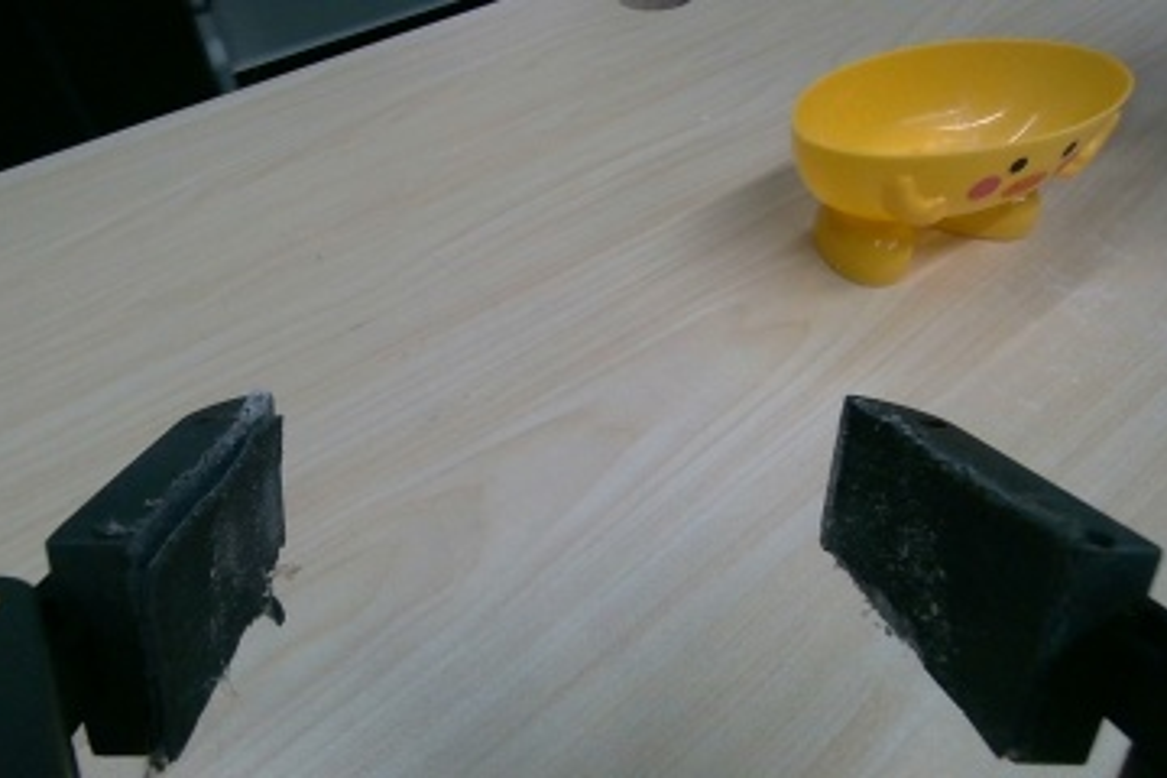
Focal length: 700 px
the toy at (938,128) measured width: 10.4 centimetres
